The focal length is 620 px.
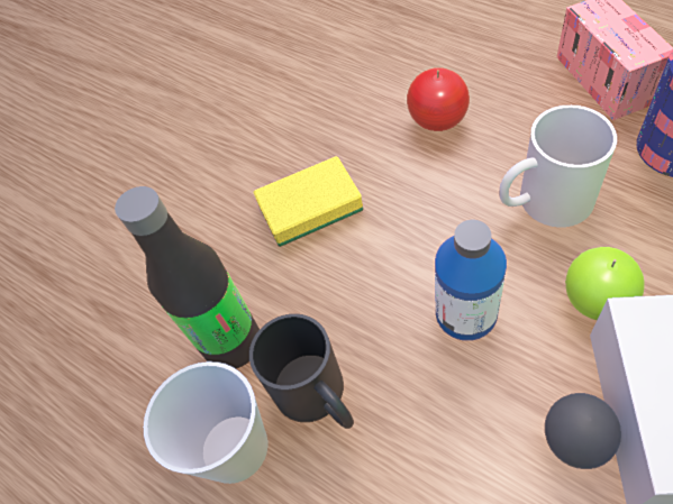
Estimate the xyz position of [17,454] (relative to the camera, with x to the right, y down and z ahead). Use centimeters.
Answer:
(-29.2, 18.6, 60.1)

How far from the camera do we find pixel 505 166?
70.1 cm

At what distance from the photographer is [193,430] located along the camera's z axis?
0.558m

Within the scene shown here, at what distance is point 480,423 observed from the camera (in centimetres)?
55.0

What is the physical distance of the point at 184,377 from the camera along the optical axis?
1.701ft

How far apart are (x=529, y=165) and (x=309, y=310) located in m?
0.263

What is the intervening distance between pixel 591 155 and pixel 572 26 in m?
0.191

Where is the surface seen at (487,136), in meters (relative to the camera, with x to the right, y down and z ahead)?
(0.181, -0.139, 0.729)

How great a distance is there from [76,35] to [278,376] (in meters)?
0.635

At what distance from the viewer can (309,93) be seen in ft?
2.649

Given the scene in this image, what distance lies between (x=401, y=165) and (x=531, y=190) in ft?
0.530

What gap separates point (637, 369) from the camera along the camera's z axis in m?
0.478

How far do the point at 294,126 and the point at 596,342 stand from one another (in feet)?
1.440

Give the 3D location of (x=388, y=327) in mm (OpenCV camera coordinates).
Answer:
(52, 75, 614)

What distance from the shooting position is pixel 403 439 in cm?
55.3

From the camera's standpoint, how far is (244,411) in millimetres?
569

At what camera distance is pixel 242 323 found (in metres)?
0.571
